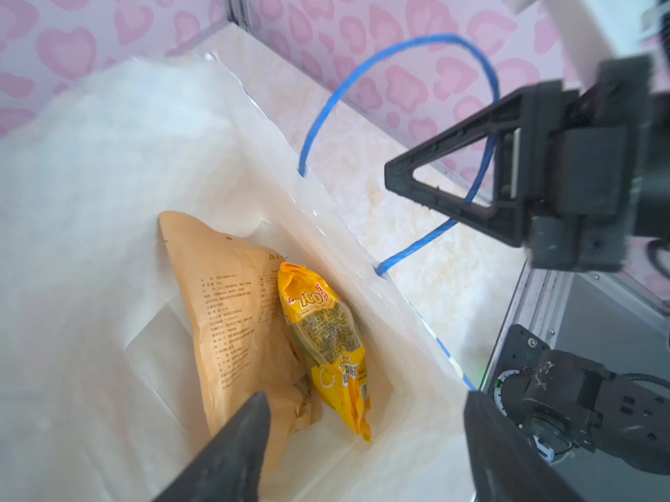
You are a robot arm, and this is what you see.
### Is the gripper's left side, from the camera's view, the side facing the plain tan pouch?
yes

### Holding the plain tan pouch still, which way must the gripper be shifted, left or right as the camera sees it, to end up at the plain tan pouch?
left

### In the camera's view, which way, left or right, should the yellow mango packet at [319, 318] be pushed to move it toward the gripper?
right

